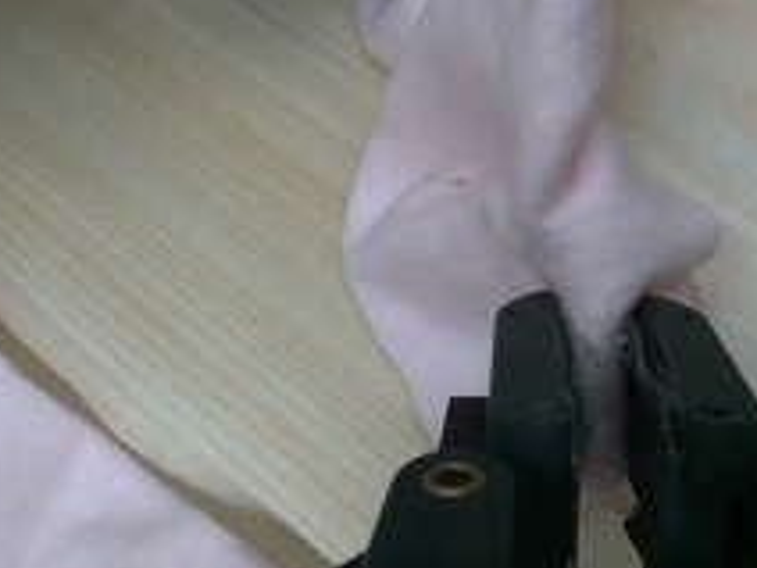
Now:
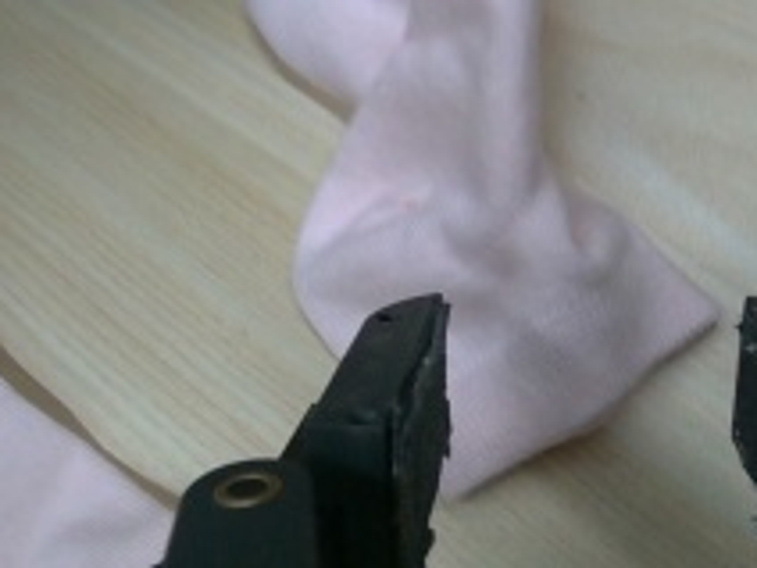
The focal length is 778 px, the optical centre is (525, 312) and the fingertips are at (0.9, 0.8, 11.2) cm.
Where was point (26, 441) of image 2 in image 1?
[32, 427]
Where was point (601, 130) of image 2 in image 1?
[673, 91]
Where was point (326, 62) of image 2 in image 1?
[364, 10]
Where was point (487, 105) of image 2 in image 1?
[531, 79]
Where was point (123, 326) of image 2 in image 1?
[138, 301]
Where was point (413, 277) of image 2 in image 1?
[467, 258]
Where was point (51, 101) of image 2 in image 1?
[55, 49]
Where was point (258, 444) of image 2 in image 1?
[292, 435]
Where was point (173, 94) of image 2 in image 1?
[189, 42]
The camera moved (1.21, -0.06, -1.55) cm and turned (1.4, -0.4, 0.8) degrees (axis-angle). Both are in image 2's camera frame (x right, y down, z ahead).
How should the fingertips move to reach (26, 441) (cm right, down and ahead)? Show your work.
In image 1: (32, 427)
Lens distortion: small, but the point shifts too little to triangulate reliably
Depth ≈ 14.5 cm
Right of the camera = (x − centre x) × depth / focal length = (26 − 525) × 14.5 / 778 = -9.3 cm
Down from the camera = (y − centre y) × depth / focal length = (441 − 312) × 14.5 / 778 = 2.4 cm
Offset = (right, down, depth) − fingertips = (-9.3, 2.4, 14.5) − (0.9, 0.8, 11.2) = (-10.2, 1.6, 3.3) cm
Between the fingers? no
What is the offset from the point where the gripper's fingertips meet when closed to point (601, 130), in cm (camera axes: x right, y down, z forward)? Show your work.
In image 1: (673, 91)
Lens distortion: small
With the camera's turn undone = (673, 91) rotated by (-1.4, 0.4, -0.8) degrees = (675, 109)
Parallax in x = 675 − 601 = 74 px
Pixels from centre = 675 − 525 = 150 px
Depth = (focal length × move right − pixels from centre × move ahead) / parallax = (778 × 1.21 − 150 × (-1.55)) / 74 = (941.38 − (-232.5)) / 74 = 1173.88 / 74 = 15.9 cm
Right of the camera = (x − centre x) × depth / focal length = (601 − 525) × 15.9 / 778 = 1.6 cm
Down from the camera = (y − centre y) × depth / focal length = (130 − 312) × 15.9 / 778 = -3.7 cm
Offset = (right, down, depth) − fingertips = (1.6, -3.7, 15.9) − (0.9, 0.8, 11.2) = (0.7, -4.5, 4.7) cm
Between the fingers? no
